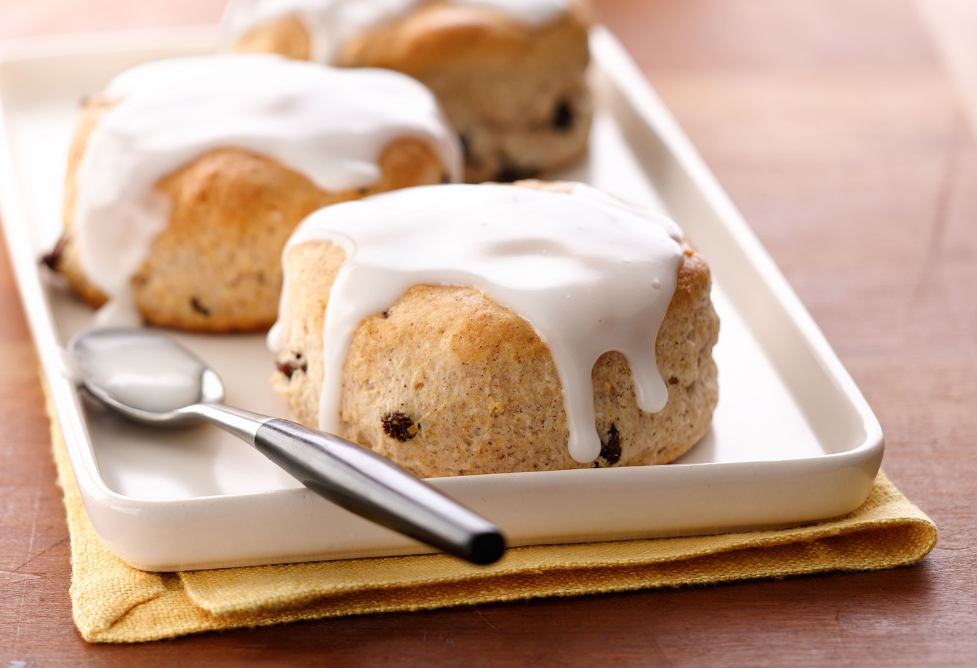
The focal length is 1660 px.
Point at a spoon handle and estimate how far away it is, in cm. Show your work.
Pixel: (364, 482)
Edge pixels: (200, 406), (502, 550)
Size in the image = sqrt((502 - 200)^2 + (550 - 406)^2) = 335 px
True size: about 5.4 cm
Depth = focal length * true size / size in the image = 1660 * 5.4 / 335 = 26.8 cm
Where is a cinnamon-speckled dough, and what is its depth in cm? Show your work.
Pixel: (486, 379)
Edge pixels: (280, 360), (713, 398)
Size in the image = sqrt((713 - 280)^2 + (398 - 360)^2) = 435 px
True size: about 8.1 cm
Depth = focal length * true size / size in the image = 1660 * 8.1 / 435 = 30.9 cm
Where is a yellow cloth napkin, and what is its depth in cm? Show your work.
Pixel: (458, 580)
Edge pixels: (76, 593), (930, 539)
Size in the image = sqrt((930 - 76)^2 + (593 - 539)^2) = 856 px
True size: about 15.1 cm
Depth = focal length * true size / size in the image = 1660 * 15.1 / 856 = 29.3 cm
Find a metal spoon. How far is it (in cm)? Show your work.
Pixel: (289, 445)
Edge pixels: (72, 340), (500, 551)
Size in the image = sqrt((500 - 72)^2 + (551 - 340)^2) = 477 px
True size: about 8.3 cm
Depth = focal length * true size / size in the image = 1660 * 8.3 / 477 = 28.9 cm
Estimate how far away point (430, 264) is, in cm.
31.7
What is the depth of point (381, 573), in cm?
29.1
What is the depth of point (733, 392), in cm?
35.2
